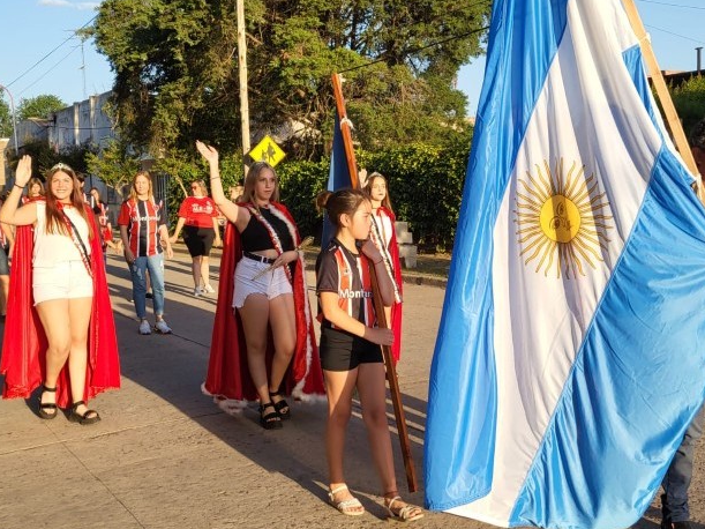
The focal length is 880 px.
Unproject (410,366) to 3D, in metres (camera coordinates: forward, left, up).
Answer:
(8.09, -0.53, -0.93)

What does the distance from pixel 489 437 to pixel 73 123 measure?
57.0m

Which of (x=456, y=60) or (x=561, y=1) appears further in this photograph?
(x=456, y=60)

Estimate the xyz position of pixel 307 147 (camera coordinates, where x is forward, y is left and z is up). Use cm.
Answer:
(2909, 148, 387)

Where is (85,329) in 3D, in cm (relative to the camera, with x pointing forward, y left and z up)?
(651, 194, -47)

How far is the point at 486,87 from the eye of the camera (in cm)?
410

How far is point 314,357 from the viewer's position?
6.68 meters

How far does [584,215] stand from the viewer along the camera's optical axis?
3949 millimetres

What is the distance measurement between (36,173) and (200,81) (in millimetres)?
31560

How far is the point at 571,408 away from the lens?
390 cm

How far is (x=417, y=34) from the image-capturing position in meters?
27.6

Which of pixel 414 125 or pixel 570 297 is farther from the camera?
pixel 414 125

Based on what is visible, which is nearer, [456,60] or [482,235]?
[482,235]

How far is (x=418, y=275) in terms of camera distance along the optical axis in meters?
15.4

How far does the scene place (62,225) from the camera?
21.2 ft

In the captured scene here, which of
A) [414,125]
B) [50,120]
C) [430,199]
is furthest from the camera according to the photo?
[50,120]

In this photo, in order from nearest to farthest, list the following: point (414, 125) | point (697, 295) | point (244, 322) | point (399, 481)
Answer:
point (697, 295) < point (399, 481) < point (244, 322) < point (414, 125)

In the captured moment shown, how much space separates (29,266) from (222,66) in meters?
20.4

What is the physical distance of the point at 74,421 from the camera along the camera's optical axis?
662 centimetres

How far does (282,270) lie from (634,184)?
3.13m

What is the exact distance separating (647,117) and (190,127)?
89.5ft

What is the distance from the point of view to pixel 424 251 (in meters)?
20.4

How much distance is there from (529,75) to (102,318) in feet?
13.4
